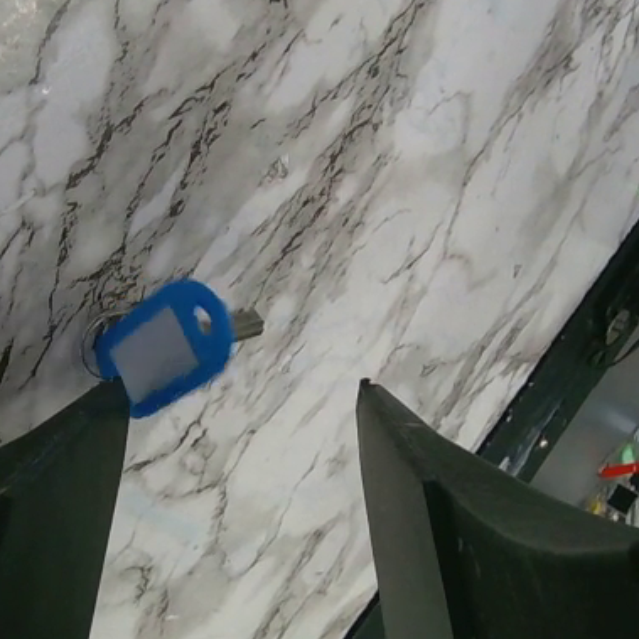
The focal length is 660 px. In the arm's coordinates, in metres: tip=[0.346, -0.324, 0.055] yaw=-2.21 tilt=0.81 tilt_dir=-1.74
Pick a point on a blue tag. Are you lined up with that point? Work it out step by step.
Blue tag: at (169, 346)
Where the gripper would land if it went straight down: (150, 338)
Offset right in the picture ≈ -0.007 m (measured parallel to the ground, though from here the point appears right of the landing spot)
Offset up in the picture ≈ 0.009 m
Picture right, in the arm's axes = (cos(yaw), sin(yaw)) = (cos(-2.21), sin(-2.21)) = (-0.597, -0.803)
Picture up, in the arm's axes = (-sin(yaw), cos(yaw)) = (0.803, -0.597)
Move = offset right · picture right + offset up · picture up = -0.007 · (-0.597, -0.803) + 0.009 · (0.803, -0.597) = (0.011, 0.000) m
New position = tip + move = (0.346, -0.324) + (0.011, 0.000) = (0.357, -0.324) m
Length of the move = √(0.011² + 0.000²) = 0.011 m
Lined up (within 0.02 m)? 0.011 < 0.02, so yes
